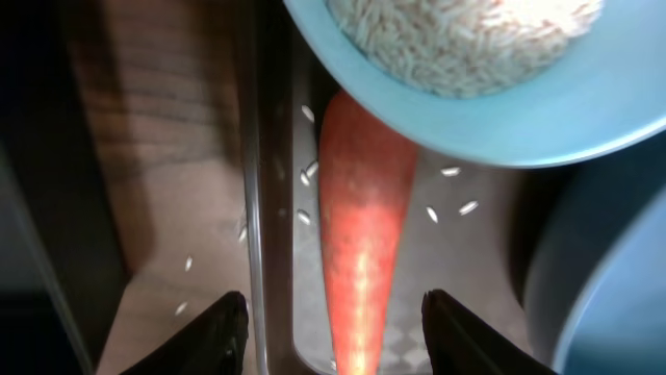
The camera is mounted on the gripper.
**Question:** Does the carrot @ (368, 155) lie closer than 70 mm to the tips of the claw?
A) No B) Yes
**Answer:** B

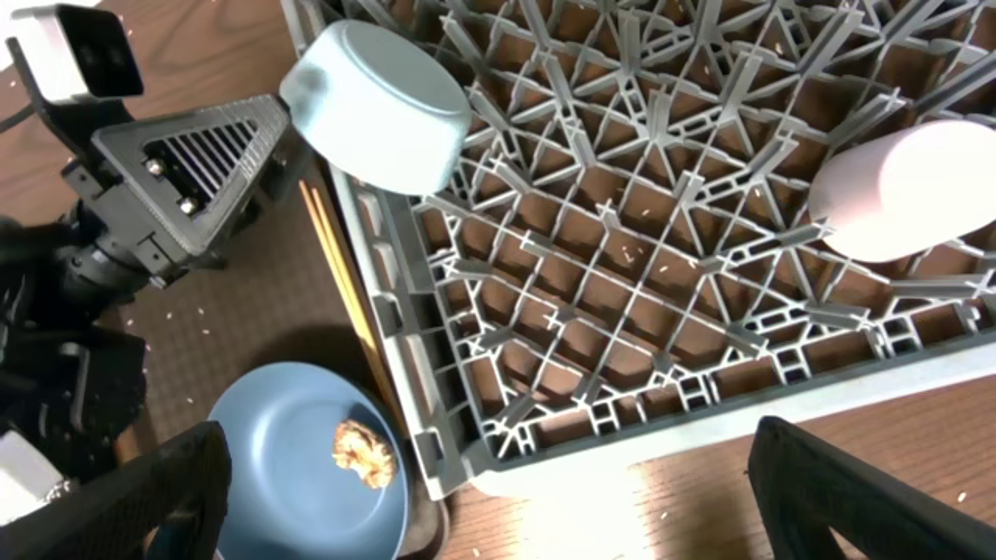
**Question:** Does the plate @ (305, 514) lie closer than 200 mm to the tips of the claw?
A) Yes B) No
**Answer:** B

